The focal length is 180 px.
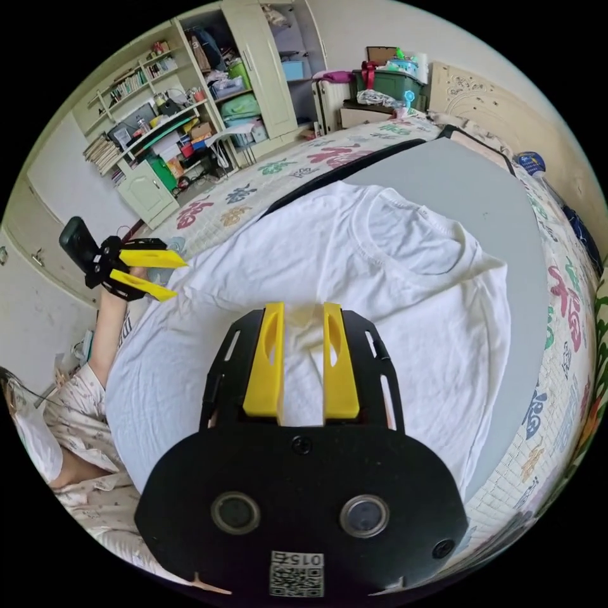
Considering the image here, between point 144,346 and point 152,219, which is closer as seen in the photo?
point 144,346

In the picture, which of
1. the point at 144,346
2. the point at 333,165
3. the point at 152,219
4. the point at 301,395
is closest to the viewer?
the point at 301,395

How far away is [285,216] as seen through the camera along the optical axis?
0.249 m

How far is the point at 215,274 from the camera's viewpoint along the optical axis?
244 mm

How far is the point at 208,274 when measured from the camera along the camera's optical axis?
0.248 m

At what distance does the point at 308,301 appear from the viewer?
0.192 meters

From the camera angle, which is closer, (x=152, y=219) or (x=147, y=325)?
(x=147, y=325)

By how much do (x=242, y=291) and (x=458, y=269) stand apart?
0.894 ft

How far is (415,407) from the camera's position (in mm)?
127

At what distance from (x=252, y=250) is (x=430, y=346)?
0.253 meters

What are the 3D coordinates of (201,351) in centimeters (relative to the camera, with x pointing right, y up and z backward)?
(-12.2, -4.8, -19.4)

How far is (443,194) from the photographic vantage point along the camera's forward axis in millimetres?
255

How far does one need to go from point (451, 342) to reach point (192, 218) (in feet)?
1.908

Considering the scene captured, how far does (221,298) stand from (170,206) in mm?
2303

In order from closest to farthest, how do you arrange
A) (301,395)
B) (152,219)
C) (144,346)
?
(301,395) → (144,346) → (152,219)

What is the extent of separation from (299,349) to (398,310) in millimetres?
106

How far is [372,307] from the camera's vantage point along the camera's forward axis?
0.174m

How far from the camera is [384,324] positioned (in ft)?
0.532

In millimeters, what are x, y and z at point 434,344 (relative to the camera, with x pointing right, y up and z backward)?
(129, -32, -144)

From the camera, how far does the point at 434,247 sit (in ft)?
0.605

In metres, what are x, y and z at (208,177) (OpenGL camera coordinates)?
(-1.179, 1.679, -1.682)

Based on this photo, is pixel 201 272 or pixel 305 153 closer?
pixel 201 272

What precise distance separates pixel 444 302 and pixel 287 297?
0.173m
